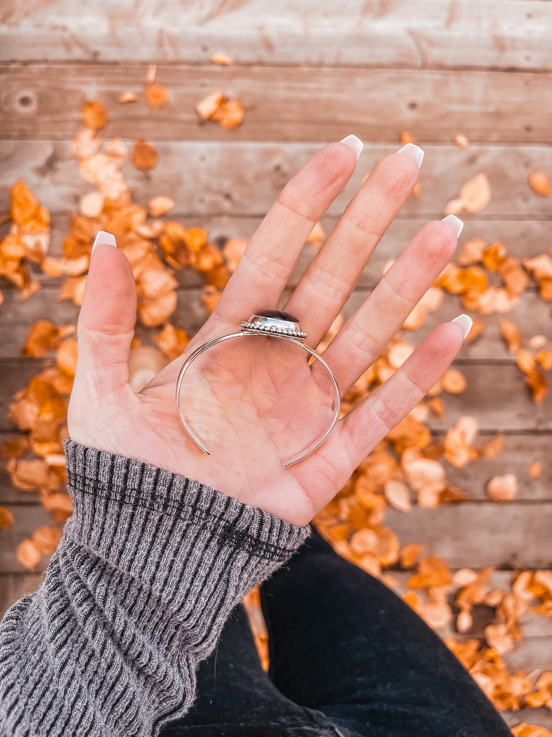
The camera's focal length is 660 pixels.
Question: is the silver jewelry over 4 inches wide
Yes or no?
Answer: no

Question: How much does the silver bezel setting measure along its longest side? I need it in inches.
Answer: 1.0 inches

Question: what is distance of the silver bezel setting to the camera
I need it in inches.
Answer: 10.2 inches

